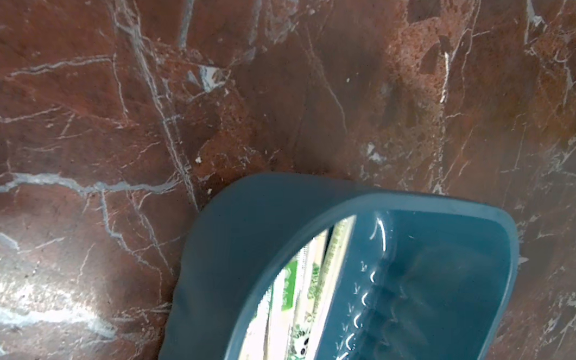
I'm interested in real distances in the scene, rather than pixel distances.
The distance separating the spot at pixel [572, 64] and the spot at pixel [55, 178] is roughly 36.6 cm.
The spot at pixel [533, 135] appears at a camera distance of 33.3 cm.
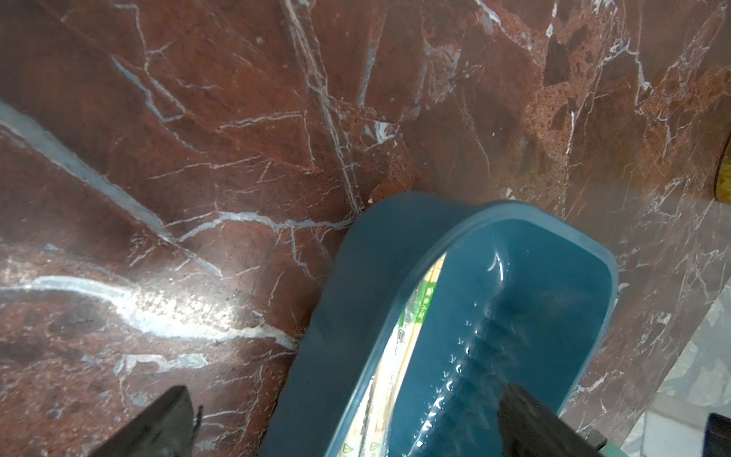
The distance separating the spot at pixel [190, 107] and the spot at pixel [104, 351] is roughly 9.9 cm.
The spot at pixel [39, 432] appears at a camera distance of 11.7 cm.
